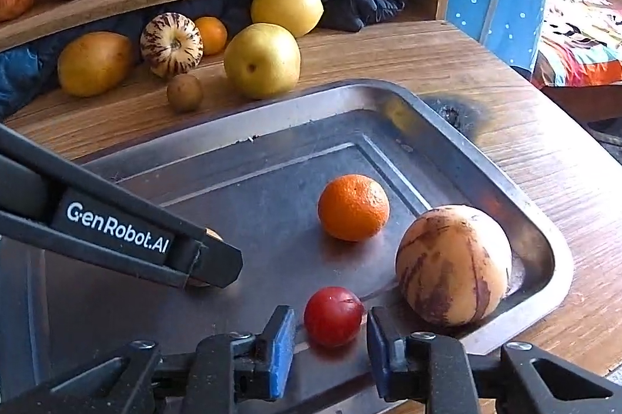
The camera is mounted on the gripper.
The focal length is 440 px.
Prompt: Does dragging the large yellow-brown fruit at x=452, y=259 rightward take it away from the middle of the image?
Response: yes

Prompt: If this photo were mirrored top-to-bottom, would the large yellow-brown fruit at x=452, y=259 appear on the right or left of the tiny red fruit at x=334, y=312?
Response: right

